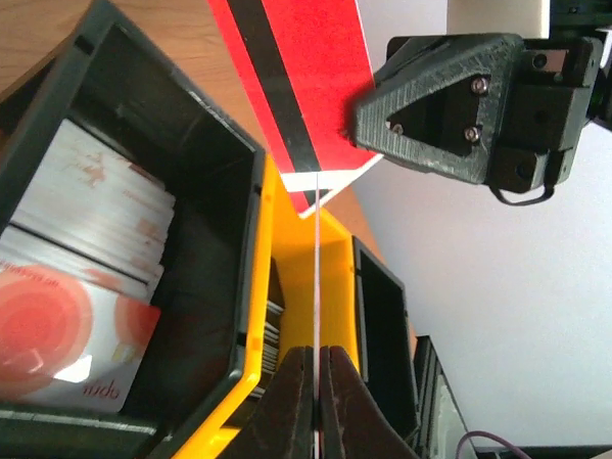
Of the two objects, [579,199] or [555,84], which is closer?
[555,84]

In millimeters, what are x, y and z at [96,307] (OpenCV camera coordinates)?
(-101, 37, 193)

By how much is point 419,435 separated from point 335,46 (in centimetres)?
56.3

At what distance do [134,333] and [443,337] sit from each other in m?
0.603

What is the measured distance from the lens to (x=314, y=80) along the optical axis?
13.6 cm

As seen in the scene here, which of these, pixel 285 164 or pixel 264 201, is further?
pixel 264 201

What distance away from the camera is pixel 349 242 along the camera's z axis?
1.096ft

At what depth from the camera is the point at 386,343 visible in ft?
1.312

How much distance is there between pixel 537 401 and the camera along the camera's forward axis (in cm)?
68.1

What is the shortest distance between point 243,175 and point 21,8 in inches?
6.14

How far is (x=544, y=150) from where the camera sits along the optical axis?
0.175 metres

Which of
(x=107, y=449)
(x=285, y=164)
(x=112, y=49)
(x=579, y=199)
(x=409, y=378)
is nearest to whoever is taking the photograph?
(x=285, y=164)

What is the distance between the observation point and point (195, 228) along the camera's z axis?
24.5 centimetres

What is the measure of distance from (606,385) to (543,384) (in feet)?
0.287

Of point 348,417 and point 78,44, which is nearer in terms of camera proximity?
point 348,417

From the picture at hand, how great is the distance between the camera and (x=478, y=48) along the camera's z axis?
0.161 meters

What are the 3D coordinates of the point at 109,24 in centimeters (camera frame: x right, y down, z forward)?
(-8.6, -9.0, 17.3)

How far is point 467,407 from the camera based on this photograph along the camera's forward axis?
73.7 centimetres

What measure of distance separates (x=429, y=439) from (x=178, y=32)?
60.7 cm

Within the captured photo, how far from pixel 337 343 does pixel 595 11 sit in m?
0.253

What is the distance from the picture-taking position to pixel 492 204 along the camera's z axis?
0.583m

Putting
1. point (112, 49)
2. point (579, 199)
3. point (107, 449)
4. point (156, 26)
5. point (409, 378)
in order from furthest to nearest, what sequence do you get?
point (579, 199)
point (409, 378)
point (156, 26)
point (112, 49)
point (107, 449)

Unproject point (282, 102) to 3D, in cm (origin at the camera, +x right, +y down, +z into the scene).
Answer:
(-0.8, -4.2, 13.3)
